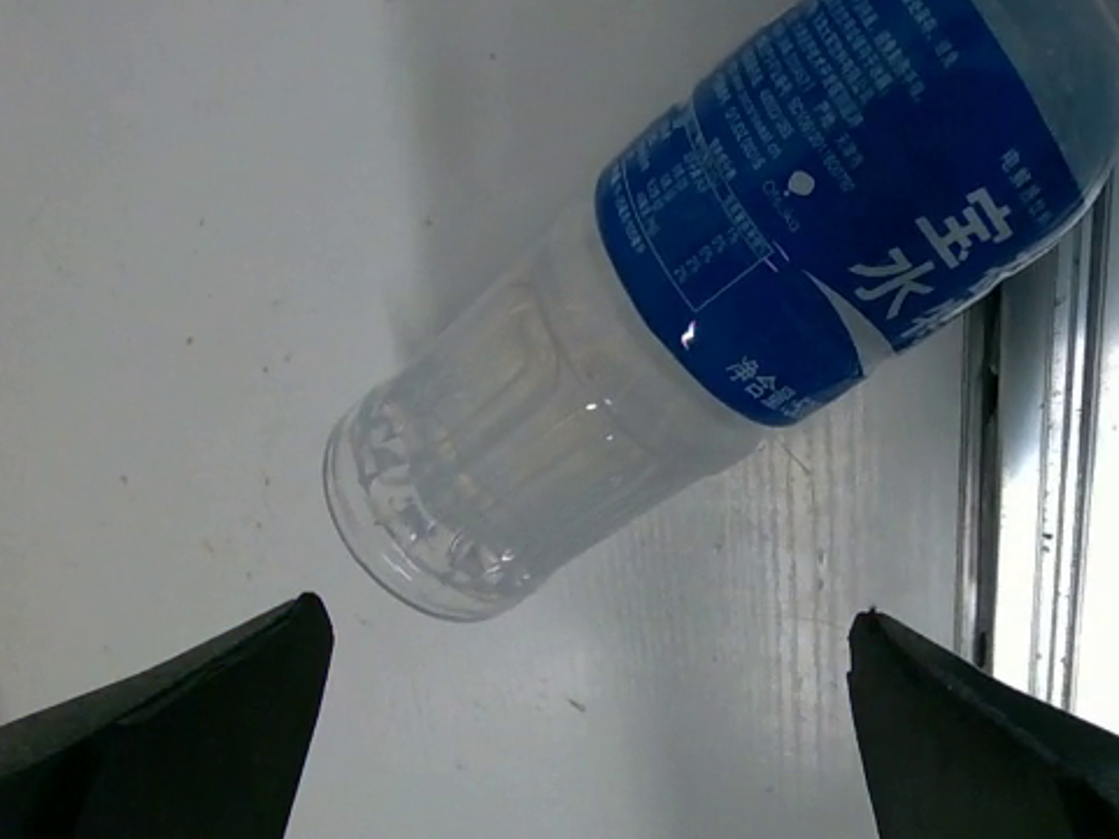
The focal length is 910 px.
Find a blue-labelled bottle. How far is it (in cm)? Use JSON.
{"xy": [913, 131], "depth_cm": 13.5}
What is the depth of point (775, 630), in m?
0.244
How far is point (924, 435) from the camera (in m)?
0.211
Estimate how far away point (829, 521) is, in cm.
22.8
